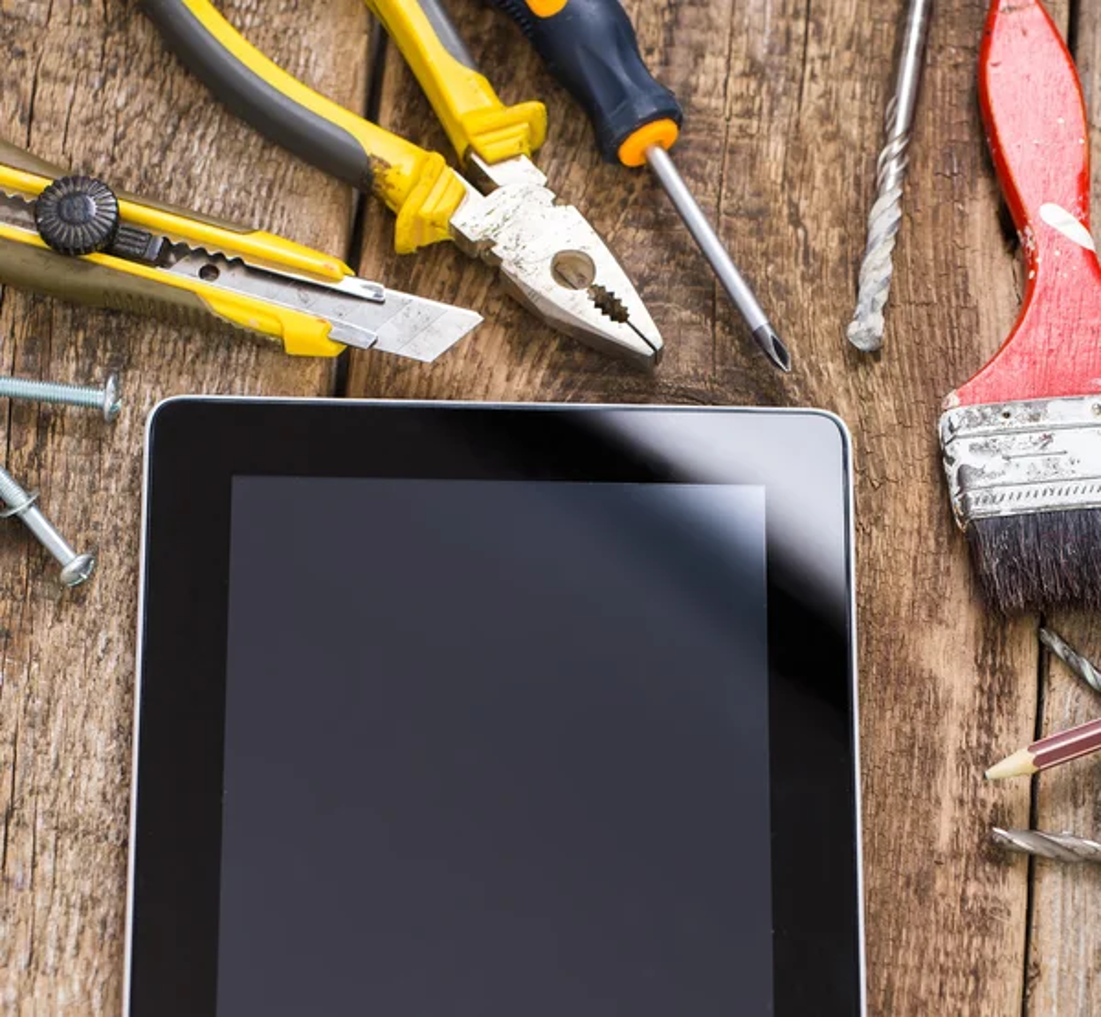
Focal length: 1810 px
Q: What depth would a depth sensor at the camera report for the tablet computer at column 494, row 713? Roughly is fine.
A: around 0.47 m
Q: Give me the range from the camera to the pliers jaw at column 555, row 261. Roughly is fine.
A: around 0.50 m
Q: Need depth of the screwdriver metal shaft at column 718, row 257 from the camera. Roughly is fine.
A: around 0.50 m
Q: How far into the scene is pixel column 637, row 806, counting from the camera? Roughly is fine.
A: around 0.47 m
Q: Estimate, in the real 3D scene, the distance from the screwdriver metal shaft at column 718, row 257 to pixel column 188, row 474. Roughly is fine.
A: around 0.16 m
